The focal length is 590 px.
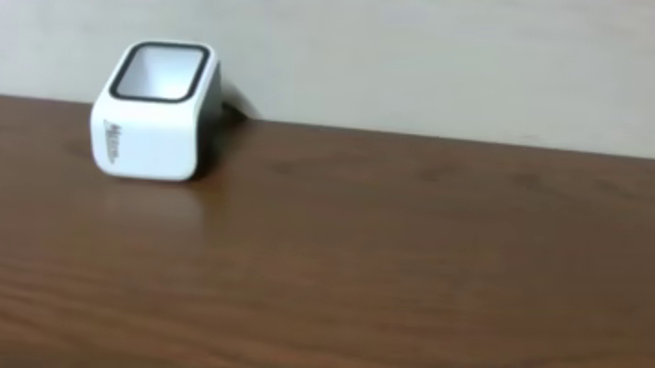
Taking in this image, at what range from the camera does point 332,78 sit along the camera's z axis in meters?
0.60

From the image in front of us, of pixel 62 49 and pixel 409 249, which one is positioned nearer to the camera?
pixel 409 249

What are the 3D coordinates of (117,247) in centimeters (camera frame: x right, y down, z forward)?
(-14.4, 4.5, 41.9)

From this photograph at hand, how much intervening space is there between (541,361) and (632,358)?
56mm

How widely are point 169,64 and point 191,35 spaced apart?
98mm

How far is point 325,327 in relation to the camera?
1.146 ft

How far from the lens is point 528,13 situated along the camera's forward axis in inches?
21.21

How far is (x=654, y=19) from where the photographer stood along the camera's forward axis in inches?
20.52

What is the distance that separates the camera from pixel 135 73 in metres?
0.51

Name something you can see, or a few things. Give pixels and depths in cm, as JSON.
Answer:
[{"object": "scanner", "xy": [156, 111], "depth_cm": 47.8}]

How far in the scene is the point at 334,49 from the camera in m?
0.59

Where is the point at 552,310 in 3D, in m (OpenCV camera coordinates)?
(0.146, 0.082, 0.365)

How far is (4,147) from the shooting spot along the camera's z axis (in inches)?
21.85

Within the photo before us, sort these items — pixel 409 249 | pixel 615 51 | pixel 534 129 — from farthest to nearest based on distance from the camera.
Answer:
pixel 534 129 → pixel 615 51 → pixel 409 249

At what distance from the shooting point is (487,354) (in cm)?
33.0

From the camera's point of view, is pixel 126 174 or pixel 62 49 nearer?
pixel 126 174

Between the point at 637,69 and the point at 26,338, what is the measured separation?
54.4 cm

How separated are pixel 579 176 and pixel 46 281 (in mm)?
446
